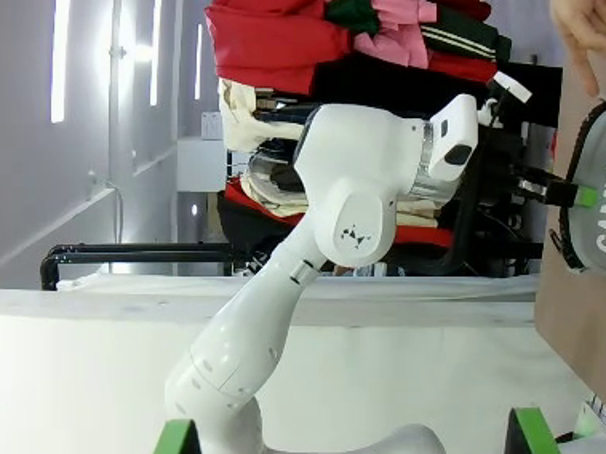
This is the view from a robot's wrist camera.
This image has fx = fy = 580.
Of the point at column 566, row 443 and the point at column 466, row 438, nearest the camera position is the point at column 566, row 443.
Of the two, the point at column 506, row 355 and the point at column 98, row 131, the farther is the point at column 98, row 131.
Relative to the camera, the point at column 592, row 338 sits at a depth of 74 cm.
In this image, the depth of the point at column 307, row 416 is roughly 194 cm.
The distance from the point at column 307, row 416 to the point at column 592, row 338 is 135 cm.
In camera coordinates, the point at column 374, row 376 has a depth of 191 cm.
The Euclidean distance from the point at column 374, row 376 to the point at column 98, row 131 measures 238 cm.
